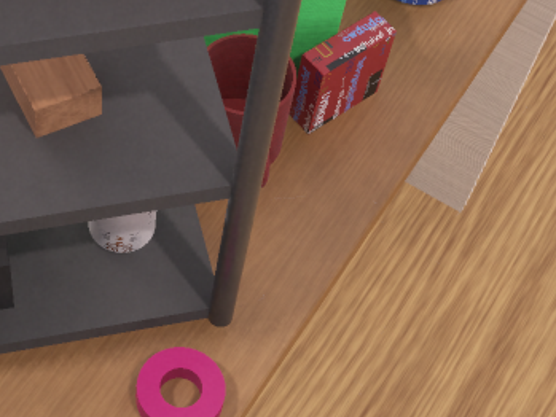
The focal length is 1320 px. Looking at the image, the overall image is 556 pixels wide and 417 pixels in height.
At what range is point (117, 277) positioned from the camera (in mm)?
1023

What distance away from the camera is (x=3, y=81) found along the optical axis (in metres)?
0.89

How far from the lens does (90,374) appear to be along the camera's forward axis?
99.6 centimetres

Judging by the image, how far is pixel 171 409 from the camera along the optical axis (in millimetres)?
970

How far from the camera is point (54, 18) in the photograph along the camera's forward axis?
692mm

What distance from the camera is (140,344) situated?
1014 mm

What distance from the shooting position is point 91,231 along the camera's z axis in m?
1.03

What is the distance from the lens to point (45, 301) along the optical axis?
1.00 meters
